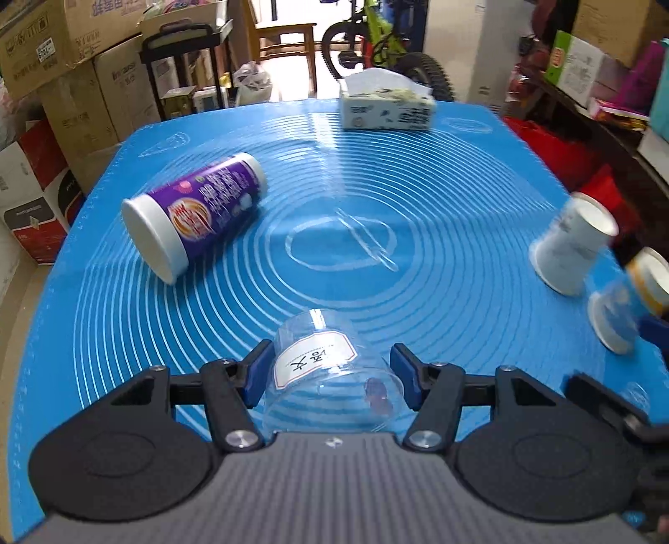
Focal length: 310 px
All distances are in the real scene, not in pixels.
[request] how far the spot at pixel (523, 457) from the spot at pixel (492, 352)
[reply] Around 19.2 centimetres.
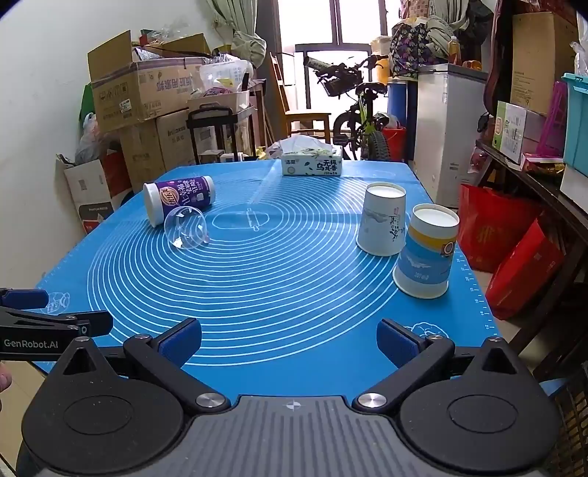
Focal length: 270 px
[request] how far the spot at pixel (493, 297) from the spot at pixel (103, 256)
[reply] Around 110.0 centimetres.
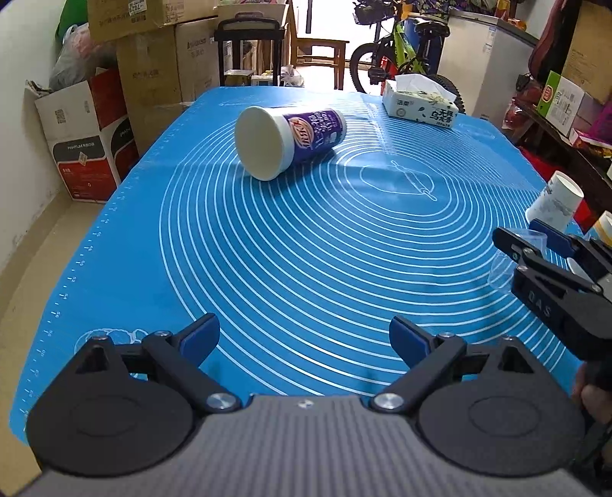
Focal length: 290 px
[request] how far the spot at pixel (255, 100) from the spot at pixel (507, 145)
[reply] Around 54.2 centimetres.
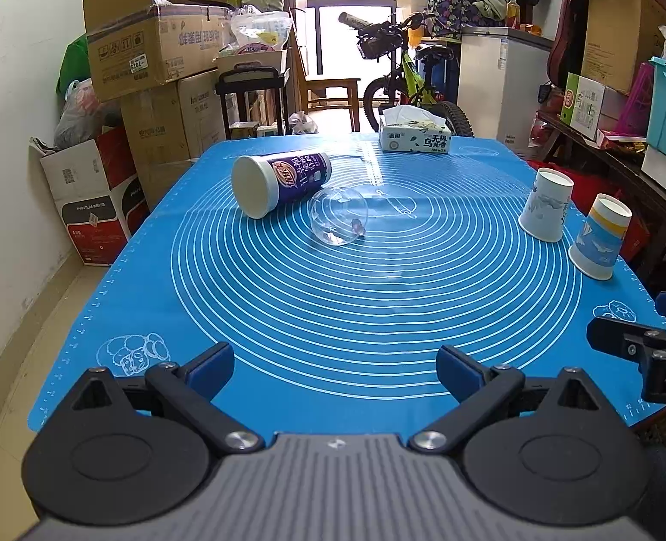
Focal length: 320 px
[request] how far the spot at pixel (372, 364) from the spot at pixel (213, 93)
[reply] Around 100.7 centimetres.
